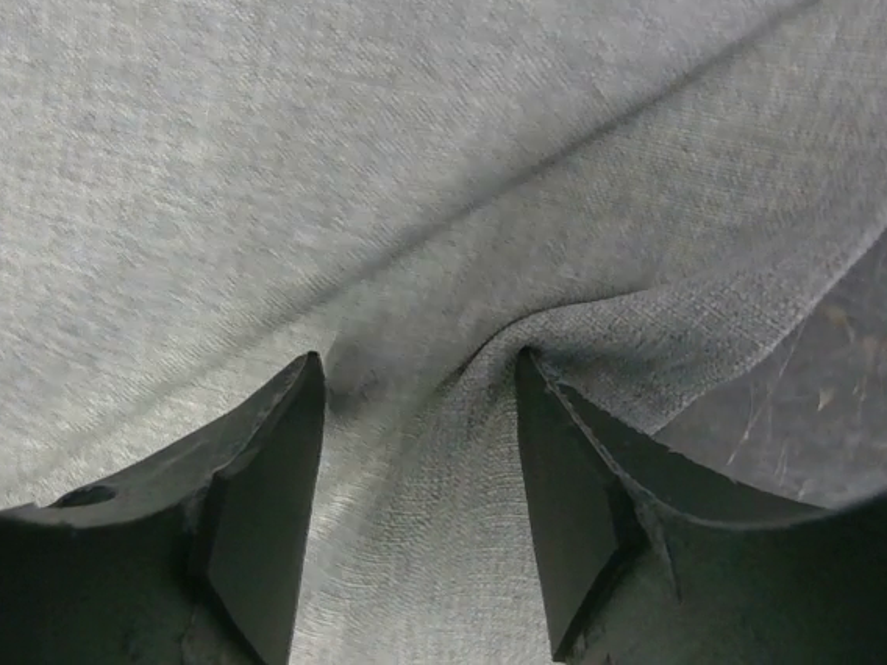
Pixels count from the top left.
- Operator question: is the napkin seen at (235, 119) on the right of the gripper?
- No
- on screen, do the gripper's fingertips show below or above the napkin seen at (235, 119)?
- Below
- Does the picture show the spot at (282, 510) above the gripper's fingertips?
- No
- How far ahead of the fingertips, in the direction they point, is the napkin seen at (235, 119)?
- 0.046 meters
